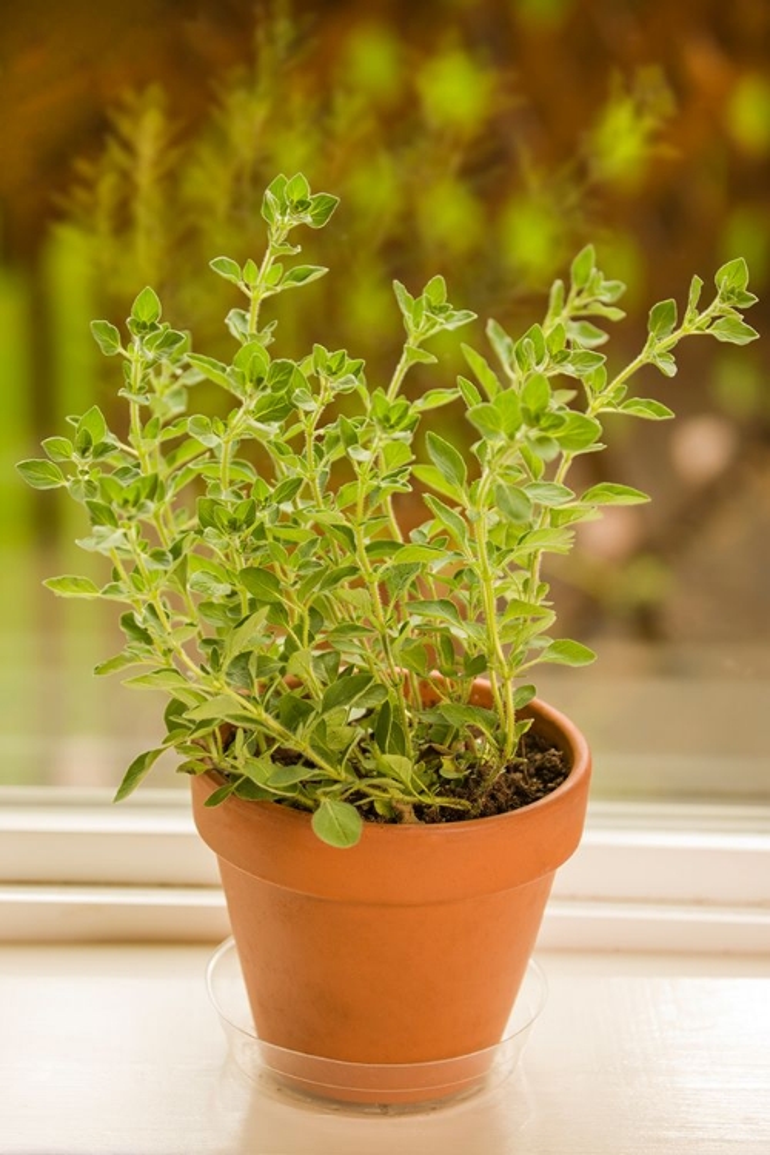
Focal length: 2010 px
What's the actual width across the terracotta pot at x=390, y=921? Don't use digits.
Eleven centimetres.

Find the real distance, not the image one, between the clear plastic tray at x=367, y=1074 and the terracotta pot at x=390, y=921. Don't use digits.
Six centimetres.

